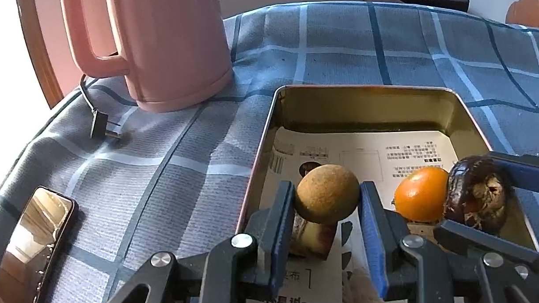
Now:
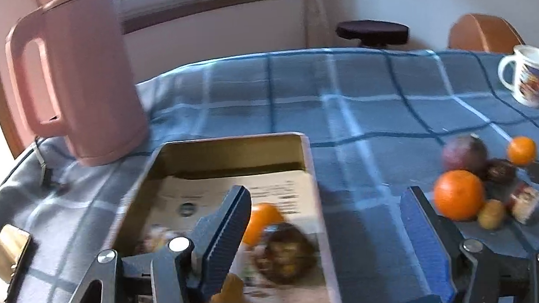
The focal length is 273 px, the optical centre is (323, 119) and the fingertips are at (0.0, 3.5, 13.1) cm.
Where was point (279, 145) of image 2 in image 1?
[421, 99]
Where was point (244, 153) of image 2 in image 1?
[380, 105]
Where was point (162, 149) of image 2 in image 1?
[281, 92]
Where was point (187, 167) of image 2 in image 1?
[306, 117]
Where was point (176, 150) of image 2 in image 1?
[297, 96]
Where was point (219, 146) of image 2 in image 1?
[351, 94]
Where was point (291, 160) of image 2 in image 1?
[429, 119]
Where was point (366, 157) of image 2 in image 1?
[493, 124]
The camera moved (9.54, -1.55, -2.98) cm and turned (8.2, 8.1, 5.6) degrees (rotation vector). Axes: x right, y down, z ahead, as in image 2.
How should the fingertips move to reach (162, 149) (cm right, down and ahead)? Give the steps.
Same point in image 1: (281, 92)
Lens distortion: too large to triangulate
Depth by eye ~ 23.2 cm
Right of the camera ~ -15.8 cm
Down from the camera ~ 2.9 cm
From the fingertips = (right, down, depth) - fingertips = (-15.8, 2.9, 23.2) - (0.0, 3.5, 13.1) = (-15.8, -0.6, 10.1) cm
Would closing now pinch that exact spot? no
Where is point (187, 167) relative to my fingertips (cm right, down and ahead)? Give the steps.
Same point in image 1: (306, 117)
Lens distortion: too large to triangulate
Depth by eye ~ 25.5 cm
Right of the camera ~ -14.2 cm
Down from the camera ~ 5.1 cm
From the fingertips = (right, down, depth) - fingertips = (-14.2, 5.1, 25.5) - (0.0, 3.5, 13.1) = (-14.2, 1.6, 12.4) cm
Would closing now pinch that exact spot? no
